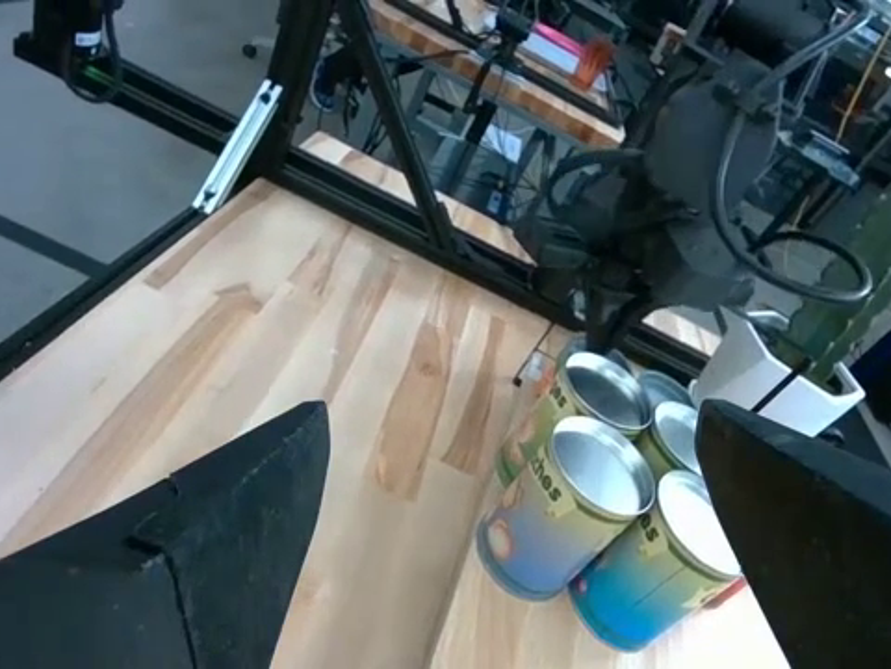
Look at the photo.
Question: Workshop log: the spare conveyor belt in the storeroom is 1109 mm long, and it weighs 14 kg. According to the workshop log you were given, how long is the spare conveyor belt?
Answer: 1109 mm

Question: How far are the tips of the gripper jaws from the cans at [596, 485], in centimeters? Return JSON.
Answer: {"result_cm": 23.8}

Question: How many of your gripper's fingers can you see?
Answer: Two

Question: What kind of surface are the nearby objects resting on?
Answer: A light wooden tabletop

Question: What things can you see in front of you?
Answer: I can see open cans with colourful labels, a white container, a black metal frame, cables and dark robotic equipment.

